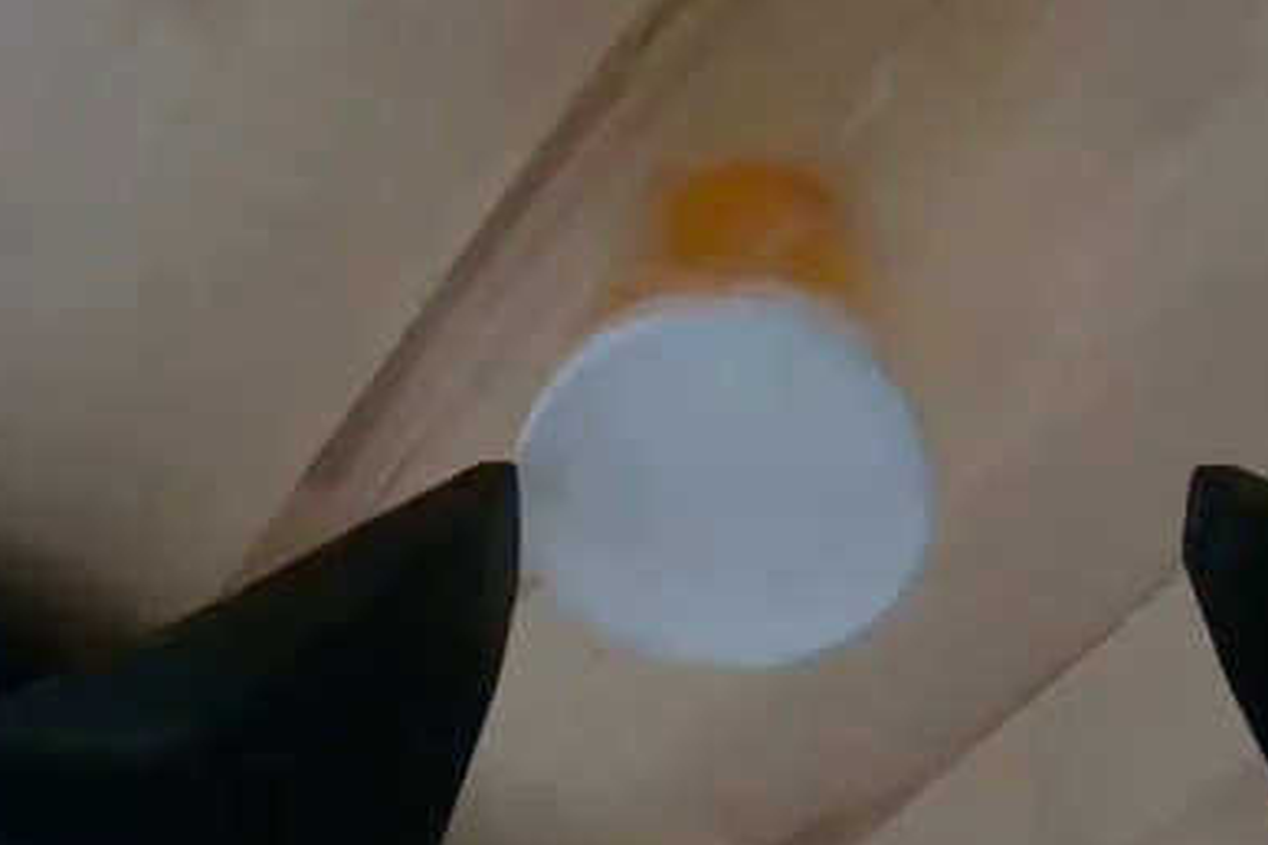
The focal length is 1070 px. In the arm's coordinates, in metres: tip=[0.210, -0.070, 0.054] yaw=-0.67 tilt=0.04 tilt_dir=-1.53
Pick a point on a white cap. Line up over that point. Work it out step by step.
White cap: at (722, 469)
Spot straight below the gripper: (866, 492)
Gap right in the image ≈ -0.015 m
Gap up in the image ≈ 0.002 m
Image right, in the arm's axes = (cos(yaw), sin(yaw)) = (cos(-0.67), sin(-0.67)) = (0.784, -0.621)
Image up, in the arm's axes = (-sin(yaw), cos(yaw)) = (0.621, 0.784)
Move = gap right * image right + gap up * image up = -0.015 * (0.784, -0.621) + 0.002 * (0.621, 0.784) = (-0.011, 0.011) m
Target = tip + move = (0.210, -0.070) + (-0.011, 0.011) = (0.199, -0.059) m
Length of the move = sqrt((-0.011)^2 + 0.011^2) = 0.016 m
Lined up to begin with (within 0.02 m)? 0.016 < 0.02, so yes
